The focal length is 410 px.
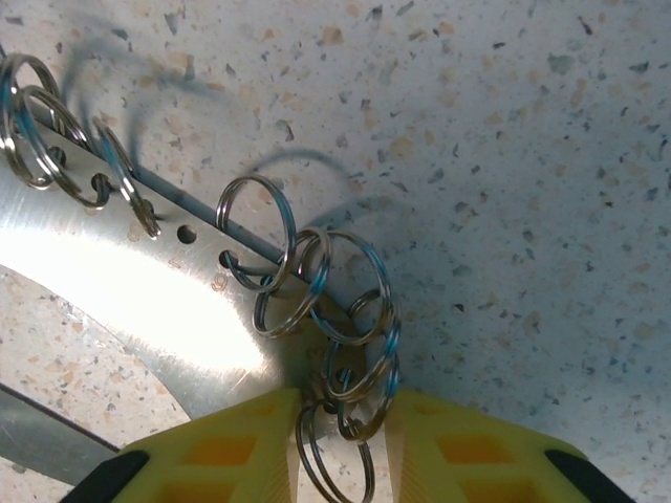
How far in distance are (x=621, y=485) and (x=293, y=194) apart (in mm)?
104

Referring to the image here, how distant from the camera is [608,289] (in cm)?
8.6

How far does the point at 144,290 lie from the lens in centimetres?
9.0

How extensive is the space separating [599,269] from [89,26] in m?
0.113

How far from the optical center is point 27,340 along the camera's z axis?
0.096 metres

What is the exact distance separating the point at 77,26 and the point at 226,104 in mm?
32

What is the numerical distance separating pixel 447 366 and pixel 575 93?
0.201 ft

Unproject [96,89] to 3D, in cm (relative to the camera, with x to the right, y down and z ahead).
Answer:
(-4.8, -3.3, 8.1)

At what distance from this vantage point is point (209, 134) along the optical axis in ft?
0.271

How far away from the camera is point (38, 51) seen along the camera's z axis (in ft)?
0.263

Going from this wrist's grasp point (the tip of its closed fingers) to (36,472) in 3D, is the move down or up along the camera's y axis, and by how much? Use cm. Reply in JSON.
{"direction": "down", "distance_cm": 2.2}

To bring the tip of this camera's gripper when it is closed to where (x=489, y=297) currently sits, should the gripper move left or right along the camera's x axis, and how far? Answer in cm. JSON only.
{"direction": "right", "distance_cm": 3.1}

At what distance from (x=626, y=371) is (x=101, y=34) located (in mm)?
131

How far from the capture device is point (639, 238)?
3.29 inches

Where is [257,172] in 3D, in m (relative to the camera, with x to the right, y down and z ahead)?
(-0.016, -0.017, 0.084)

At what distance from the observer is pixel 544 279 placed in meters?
0.087

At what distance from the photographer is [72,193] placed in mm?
83

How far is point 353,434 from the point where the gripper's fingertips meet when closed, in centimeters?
0.8

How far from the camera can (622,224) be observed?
0.272 feet

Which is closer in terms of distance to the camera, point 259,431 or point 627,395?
point 259,431

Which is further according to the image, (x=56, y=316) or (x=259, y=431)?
(x=56, y=316)

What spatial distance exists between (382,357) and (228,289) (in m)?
0.037

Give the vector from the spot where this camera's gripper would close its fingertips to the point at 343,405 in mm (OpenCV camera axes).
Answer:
(0, 0, 1)

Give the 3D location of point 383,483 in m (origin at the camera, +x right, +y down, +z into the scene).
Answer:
(0.011, 0.057, 0.101)
